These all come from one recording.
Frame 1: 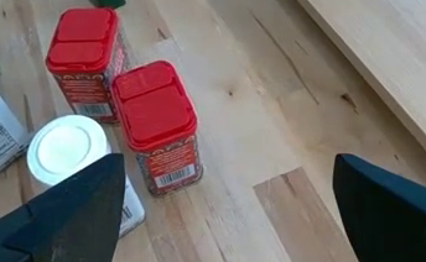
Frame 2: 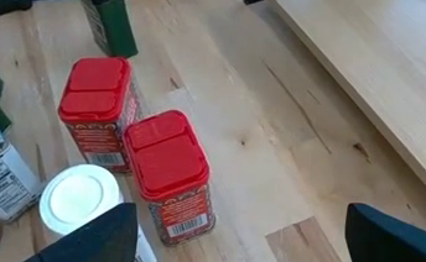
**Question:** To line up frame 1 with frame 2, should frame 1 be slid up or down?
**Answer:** down

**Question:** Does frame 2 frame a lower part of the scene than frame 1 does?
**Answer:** no

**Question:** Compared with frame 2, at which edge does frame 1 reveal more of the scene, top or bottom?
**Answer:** bottom

